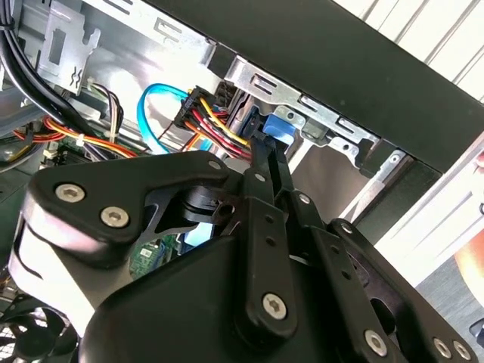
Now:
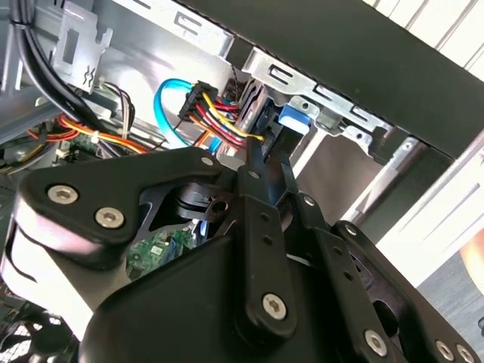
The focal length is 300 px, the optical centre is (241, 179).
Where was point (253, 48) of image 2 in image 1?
[236, 57]
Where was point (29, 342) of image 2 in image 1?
[13, 344]
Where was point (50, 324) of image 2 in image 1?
[36, 326]
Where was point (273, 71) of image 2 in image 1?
[256, 80]
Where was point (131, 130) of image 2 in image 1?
[121, 132]
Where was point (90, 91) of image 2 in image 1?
[77, 93]
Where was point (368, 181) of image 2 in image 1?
[356, 193]
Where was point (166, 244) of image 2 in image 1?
[156, 247]
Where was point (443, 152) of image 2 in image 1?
[430, 166]
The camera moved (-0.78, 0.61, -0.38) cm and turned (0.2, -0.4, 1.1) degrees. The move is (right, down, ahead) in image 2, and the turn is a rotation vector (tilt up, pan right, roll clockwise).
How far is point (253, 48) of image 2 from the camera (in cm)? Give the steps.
Match in image 1: (236, 57)
Lens distortion: small
Without the rotation = (236, 57) rotated by (-0.2, 0.4, -1.1) degrees = (236, 58)
Disparity in x = 236 - 253 = -17 px
Pixels from centre = 236 - 241 = -5 px
Depth = (focal length · move right - pixels from centre · move ahead) / disparity = (300 · (-0.78) - (-5) · (-0.38)) / (-17) = (-234 - 1.9) / (-17) = -235.9 / (-17) = 13.9 cm
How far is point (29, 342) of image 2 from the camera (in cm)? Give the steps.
Match in image 1: (13, 344)
Lens distortion: small
Without the rotation = (13, 344) rotated by (-0.2, 0.4, -1.1) degrees = (19, 349)
Disparity in x = 19 - 29 = -10 px
Pixels from centre = 19 - 241 = -222 px
Depth = (focal length · move right - pixels from centre · move ahead) / disparity = (300 · (-0.78) - (-222) · (-0.38)) / (-10) = (-234 - 84.36) / (-10) = -318.36 / (-10) = 31.8 cm
